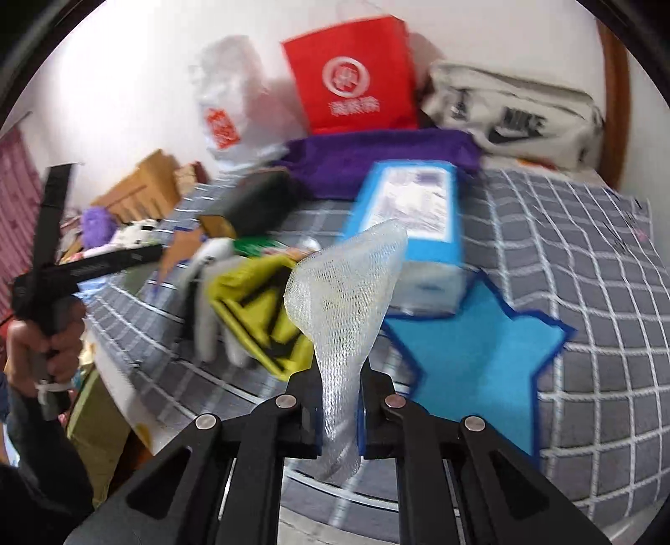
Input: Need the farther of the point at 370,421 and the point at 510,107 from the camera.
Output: The point at 510,107.
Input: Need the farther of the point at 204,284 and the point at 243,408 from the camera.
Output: The point at 204,284.
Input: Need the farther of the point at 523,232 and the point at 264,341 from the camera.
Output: The point at 523,232.
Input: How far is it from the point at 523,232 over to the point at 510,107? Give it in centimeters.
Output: 27.2 centimetres.
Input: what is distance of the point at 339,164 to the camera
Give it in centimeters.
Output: 41.8 centimetres.
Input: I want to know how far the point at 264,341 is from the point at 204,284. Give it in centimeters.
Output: 10.1 centimetres.
